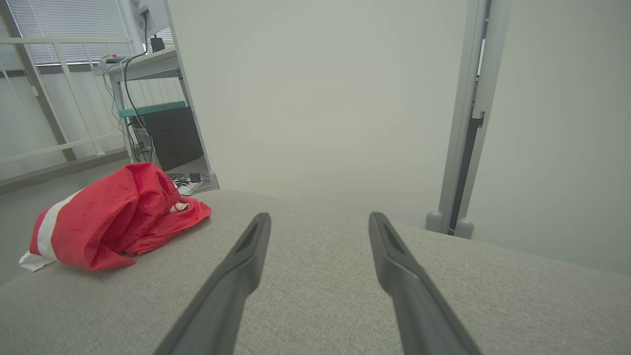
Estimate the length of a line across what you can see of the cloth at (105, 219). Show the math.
Actual size ≈ 12.6 cm
Edges: (87, 186), (130, 264)
Apparent size = √((130 − 87)² + (264 − 186)²) = 89 px
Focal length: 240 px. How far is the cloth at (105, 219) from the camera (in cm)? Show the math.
Distance from the camera = focal length × actual size / apparent size = 240 × 12.6 / 89 = 34.0 cm
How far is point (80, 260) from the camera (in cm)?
30.4
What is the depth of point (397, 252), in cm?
8.3
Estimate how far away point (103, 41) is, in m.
2.27
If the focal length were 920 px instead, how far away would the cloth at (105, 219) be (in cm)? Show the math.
Distance from the camera = focal length × actual size / apparent size = 920 × 12.6 / 89 = 130.2 cm
